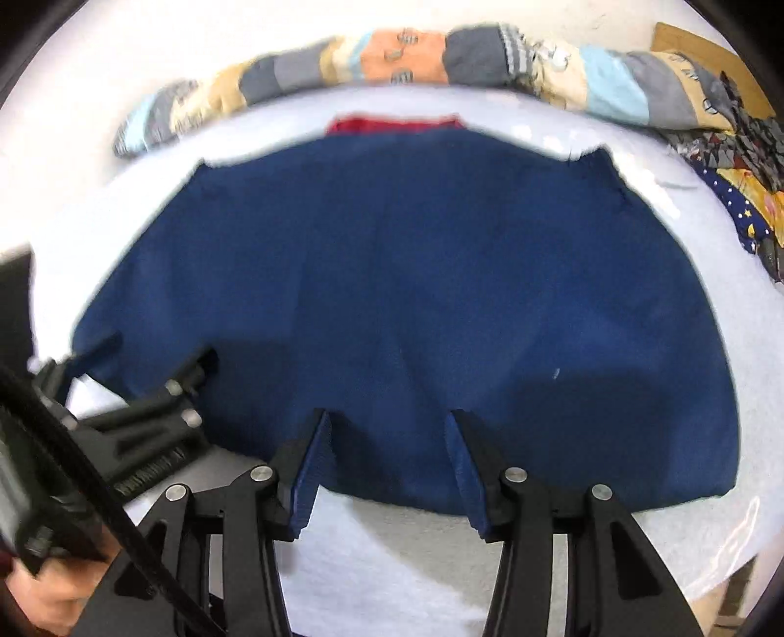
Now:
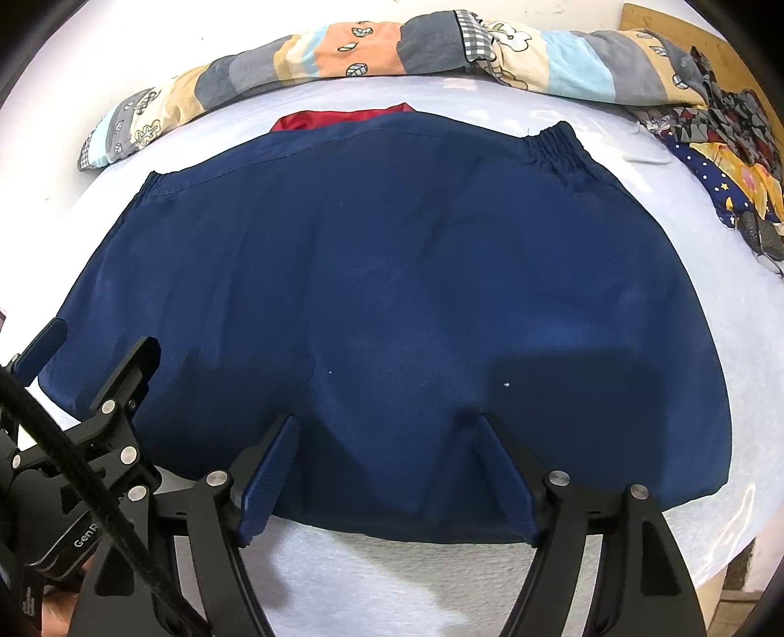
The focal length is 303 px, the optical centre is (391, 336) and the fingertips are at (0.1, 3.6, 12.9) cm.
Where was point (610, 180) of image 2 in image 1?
[643, 203]
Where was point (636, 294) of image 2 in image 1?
[664, 311]
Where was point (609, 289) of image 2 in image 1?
[641, 304]
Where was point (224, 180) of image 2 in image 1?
[277, 176]
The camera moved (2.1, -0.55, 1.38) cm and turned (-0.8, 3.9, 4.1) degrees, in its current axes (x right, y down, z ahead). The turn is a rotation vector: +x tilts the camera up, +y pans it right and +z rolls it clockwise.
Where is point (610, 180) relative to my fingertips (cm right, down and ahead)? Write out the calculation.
Match in image 1: (643, 203)
Lens distortion: too large to triangulate
Depth ~ 17.5 cm
Right of the camera ~ 18.0 cm
Down from the camera ~ -12.9 cm
From the fingertips = (right, down, depth) - fingertips = (18.0, -12.9, 17.5) - (0.1, 3.6, 12.9) = (17.9, -16.5, 4.6) cm
Between the fingers? no
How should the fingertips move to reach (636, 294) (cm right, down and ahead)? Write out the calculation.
Match in image 1: (664, 311)
Lens distortion: too large to triangulate
Depth ~ 12.8 cm
Right of the camera ~ 13.8 cm
Down from the camera ~ -2.4 cm
From the fingertips = (right, down, depth) - fingertips = (13.8, -2.4, 12.8) - (0.1, 3.6, 12.9) = (13.7, -6.0, -0.1) cm
Between the fingers? no
